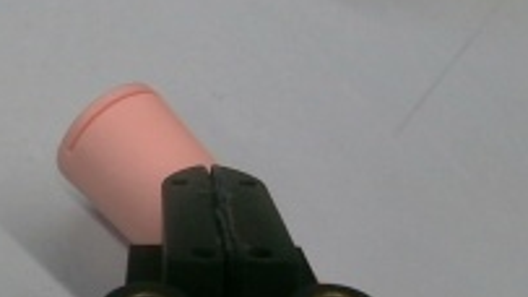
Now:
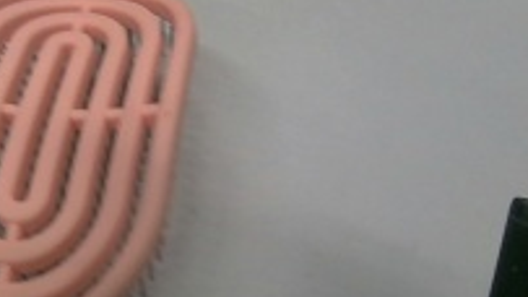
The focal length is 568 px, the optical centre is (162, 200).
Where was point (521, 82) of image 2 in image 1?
out of view
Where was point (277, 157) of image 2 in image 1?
out of view
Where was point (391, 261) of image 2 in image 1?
out of view
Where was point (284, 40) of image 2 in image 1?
out of view
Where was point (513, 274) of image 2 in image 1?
on the gripper
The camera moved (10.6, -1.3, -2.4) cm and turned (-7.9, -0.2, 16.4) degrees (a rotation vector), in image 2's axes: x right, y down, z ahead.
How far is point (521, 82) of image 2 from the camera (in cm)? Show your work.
In image 1: out of view, so can't triangulate
Estimated depth ~ 18.5 cm
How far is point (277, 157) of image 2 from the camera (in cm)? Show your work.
In image 1: out of view, so can't triangulate
Estimated depth ~ 17.6 cm
